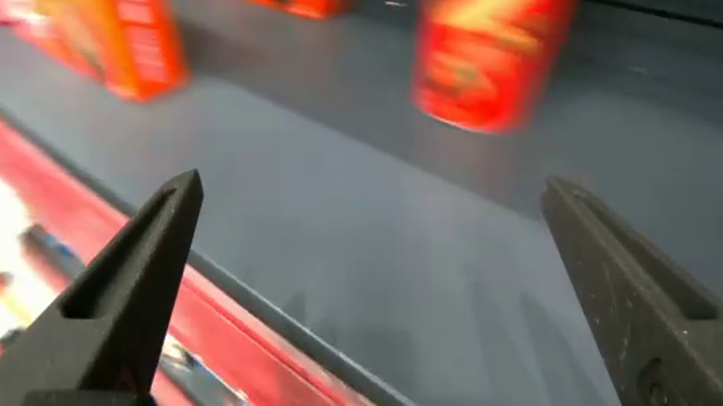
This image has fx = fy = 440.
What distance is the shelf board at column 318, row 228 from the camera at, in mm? 237 mm
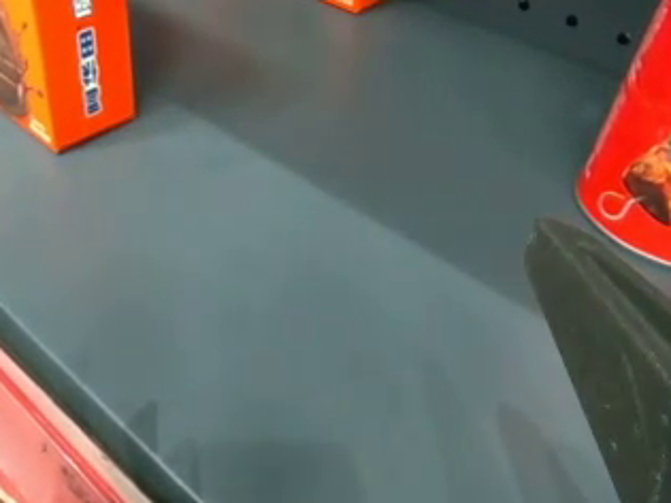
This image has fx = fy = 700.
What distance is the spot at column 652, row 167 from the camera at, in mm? 250 mm
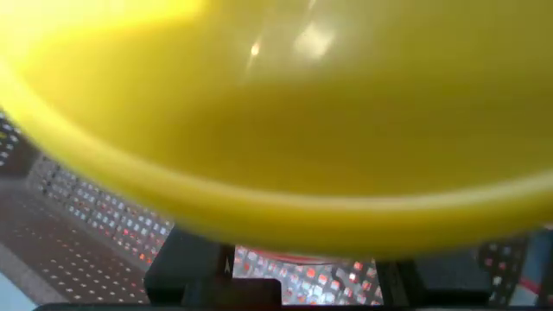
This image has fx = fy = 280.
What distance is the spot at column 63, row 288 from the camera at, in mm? 228 mm
